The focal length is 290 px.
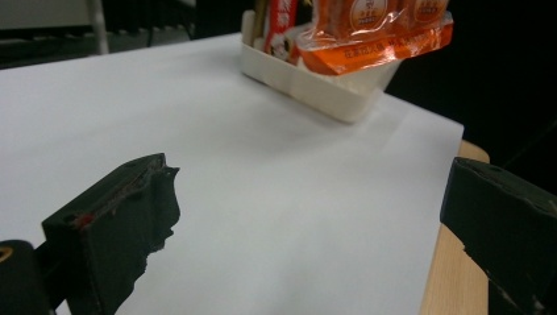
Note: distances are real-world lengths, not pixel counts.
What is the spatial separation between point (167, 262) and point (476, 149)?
51.3 centimetres

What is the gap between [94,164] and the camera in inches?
9.97

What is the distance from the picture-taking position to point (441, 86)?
570 mm

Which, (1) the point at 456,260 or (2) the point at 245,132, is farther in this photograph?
(2) the point at 245,132

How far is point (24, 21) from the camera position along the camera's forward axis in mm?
1325

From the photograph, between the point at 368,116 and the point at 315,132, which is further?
the point at 368,116

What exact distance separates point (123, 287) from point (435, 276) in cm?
26.3

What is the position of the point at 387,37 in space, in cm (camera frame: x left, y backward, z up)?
(-11.1, -28.8, 12.1)

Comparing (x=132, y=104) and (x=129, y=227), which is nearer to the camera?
(x=129, y=227)

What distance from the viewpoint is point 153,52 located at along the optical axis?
1.554 feet

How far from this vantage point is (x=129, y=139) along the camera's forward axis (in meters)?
0.290

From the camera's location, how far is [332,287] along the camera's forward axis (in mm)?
208

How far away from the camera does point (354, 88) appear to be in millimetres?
494

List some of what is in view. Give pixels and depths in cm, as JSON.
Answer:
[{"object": "tray", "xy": [310, 81], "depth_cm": 40.3}, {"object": "red-and-white packet", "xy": [282, 24], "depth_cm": 41.8}]

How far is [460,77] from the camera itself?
550mm

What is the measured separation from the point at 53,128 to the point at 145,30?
7.945 feet

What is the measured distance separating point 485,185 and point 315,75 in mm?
343

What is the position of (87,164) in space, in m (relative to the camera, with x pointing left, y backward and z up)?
(0.169, -0.252, -0.006)
